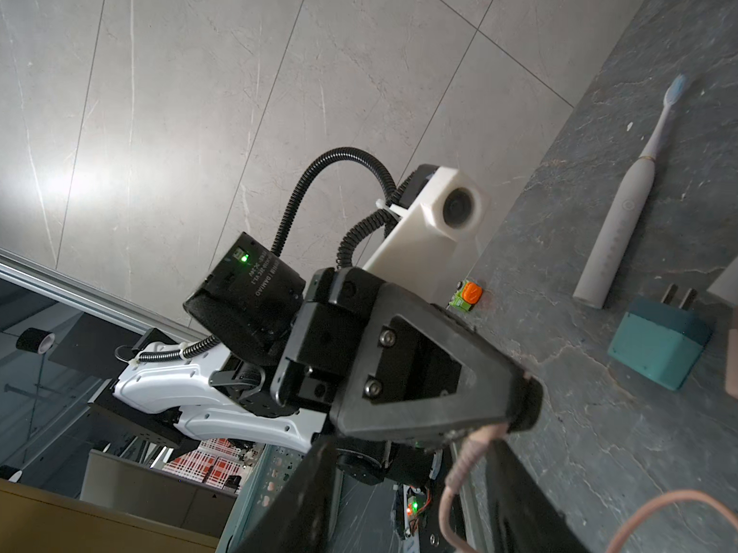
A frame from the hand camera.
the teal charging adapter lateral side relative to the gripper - Right.
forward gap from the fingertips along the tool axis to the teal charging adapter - 10 centimeters.
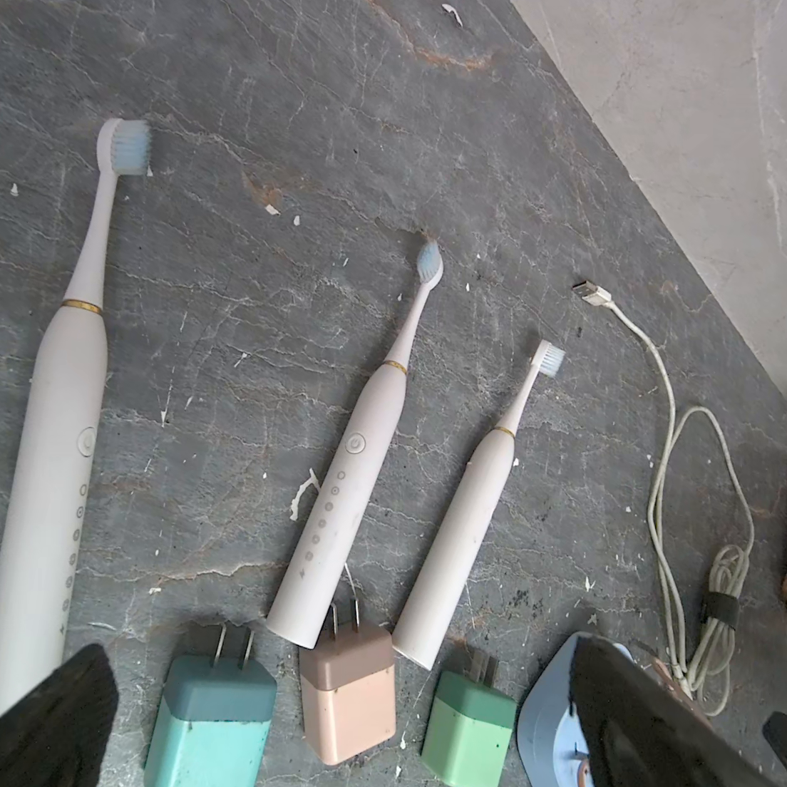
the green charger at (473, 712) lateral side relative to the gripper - Right.
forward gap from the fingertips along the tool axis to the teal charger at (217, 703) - 6 centimeters.
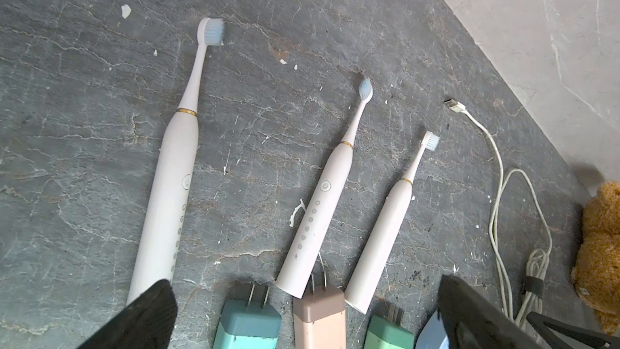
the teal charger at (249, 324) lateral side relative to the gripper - Left.
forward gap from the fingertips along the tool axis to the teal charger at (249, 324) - 6 centimeters.
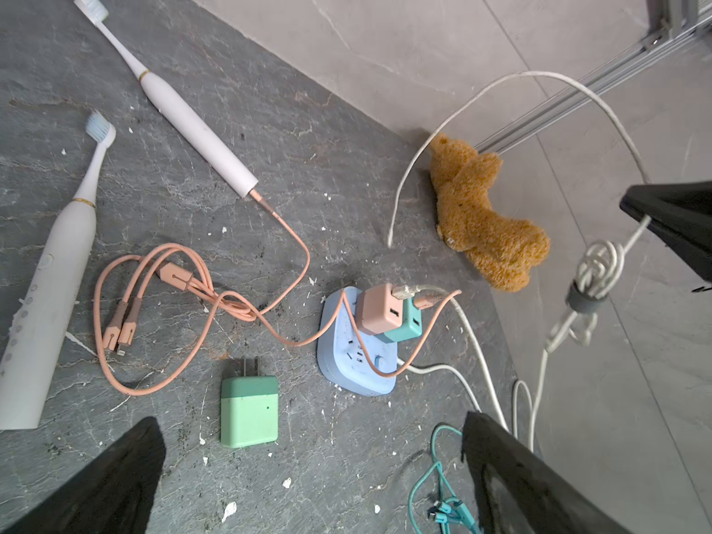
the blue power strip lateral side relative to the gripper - Right.
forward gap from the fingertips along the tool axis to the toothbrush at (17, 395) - 5 centimeters.
